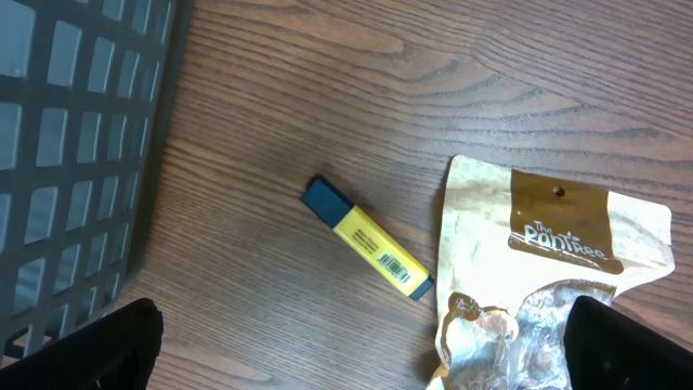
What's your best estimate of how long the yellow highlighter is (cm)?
11.5
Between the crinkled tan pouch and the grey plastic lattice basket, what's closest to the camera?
grey plastic lattice basket
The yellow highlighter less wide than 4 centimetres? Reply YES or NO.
YES.
